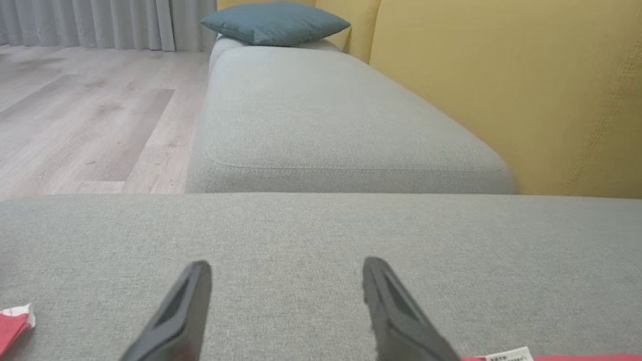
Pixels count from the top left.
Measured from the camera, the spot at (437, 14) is 1.122m away.
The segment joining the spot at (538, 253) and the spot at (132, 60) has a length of 3.214m.
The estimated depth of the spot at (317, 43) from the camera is 1.839m.
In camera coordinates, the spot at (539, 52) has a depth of 0.742m.
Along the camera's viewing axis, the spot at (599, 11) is 0.637m out.
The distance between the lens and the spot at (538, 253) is 0.355m.
